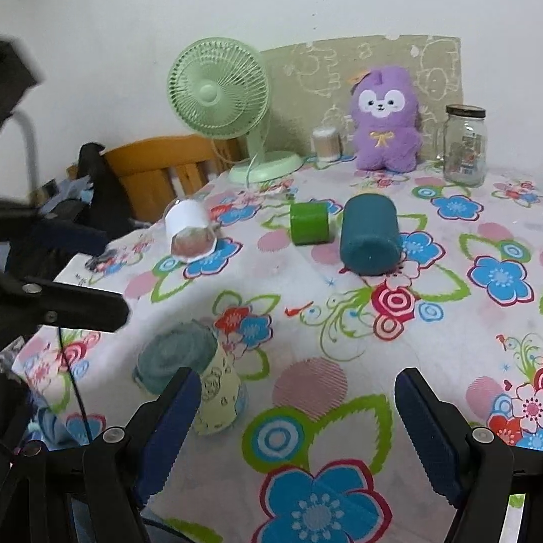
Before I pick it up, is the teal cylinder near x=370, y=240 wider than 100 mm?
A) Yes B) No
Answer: B
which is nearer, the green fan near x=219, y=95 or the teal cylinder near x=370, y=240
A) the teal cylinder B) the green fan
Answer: A
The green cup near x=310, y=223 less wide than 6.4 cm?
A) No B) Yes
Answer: B
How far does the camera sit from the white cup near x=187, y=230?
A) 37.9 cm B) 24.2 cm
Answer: A
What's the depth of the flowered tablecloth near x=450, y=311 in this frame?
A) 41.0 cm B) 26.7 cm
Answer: B
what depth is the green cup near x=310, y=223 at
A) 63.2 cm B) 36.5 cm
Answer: B
